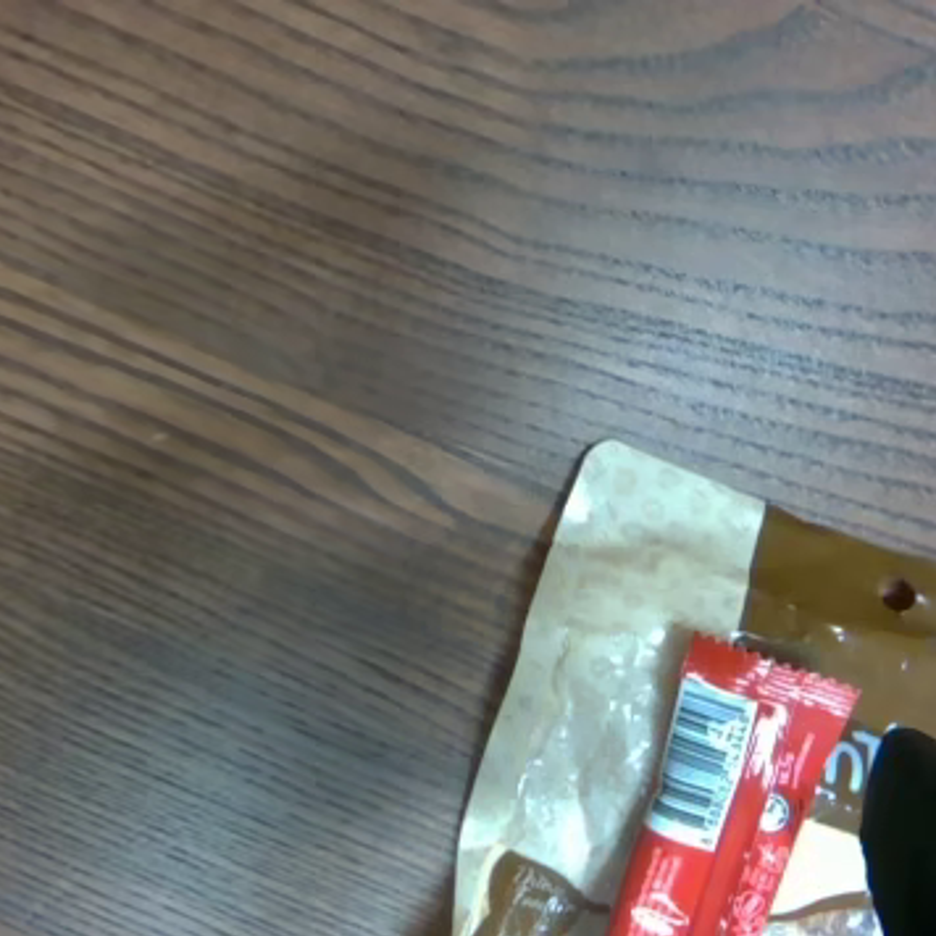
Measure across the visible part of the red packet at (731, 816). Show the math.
Real size ≈ 2.8 cm
Endpoints: (659, 791), (793, 838)
Apparent size = √((793 - 659)² + (838 - 791)²) = 142 px
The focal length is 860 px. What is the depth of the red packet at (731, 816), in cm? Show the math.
Distance from the camera = focal length × real size / apparent size = 860 × 2.8 / 142 = 17.0 cm
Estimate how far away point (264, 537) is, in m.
0.206
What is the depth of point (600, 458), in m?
0.199
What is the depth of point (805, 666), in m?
0.185
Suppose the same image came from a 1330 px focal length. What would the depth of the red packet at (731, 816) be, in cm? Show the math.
Distance from the camera = focal length × real size / apparent size = 1330 × 2.8 / 142 = 26.2 cm
